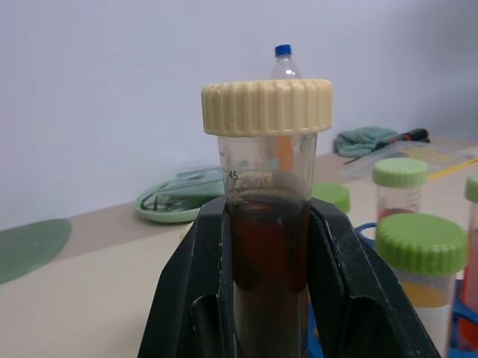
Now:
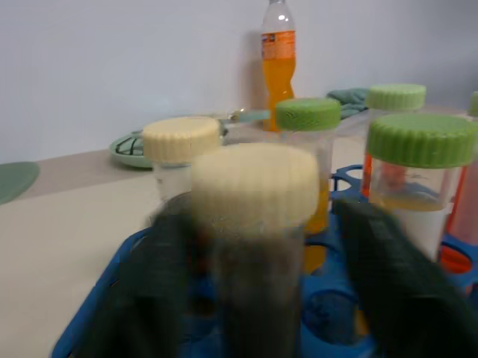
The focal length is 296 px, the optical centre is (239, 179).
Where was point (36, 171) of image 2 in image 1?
[69, 229]
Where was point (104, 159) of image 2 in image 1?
[130, 214]
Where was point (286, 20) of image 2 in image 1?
[293, 74]
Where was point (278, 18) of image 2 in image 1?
[286, 72]
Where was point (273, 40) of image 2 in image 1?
hidden
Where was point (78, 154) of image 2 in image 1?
[104, 209]
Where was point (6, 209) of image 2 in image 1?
[45, 272]
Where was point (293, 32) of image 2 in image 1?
hidden
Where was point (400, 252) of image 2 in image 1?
on the gripper
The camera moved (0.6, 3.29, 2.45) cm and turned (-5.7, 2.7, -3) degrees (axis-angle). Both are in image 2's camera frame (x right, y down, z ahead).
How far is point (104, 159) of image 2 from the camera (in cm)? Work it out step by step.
In image 1: (130, 214)
Lens distortion: small
Corrected for the turn = (130, 214) rotated by (5.7, -2.7, 3) degrees = (114, 179)
Disparity in y = 179 − 159 = 20 px
Pixels from centre = 179 − 179 = 0 px
Depth = (focal length × move down − pixels from centre × move ahead) ÷ disparity = (296 × 3.29 − 0 × 2.45) ÷ 20 = (973.84 − 0) ÷ 20 = 973.84 ÷ 20 = 48.7 cm
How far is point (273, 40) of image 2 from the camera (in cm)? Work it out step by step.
In image 1: hidden, so can't triangulate
Depth by eye ≈ 51.7 cm
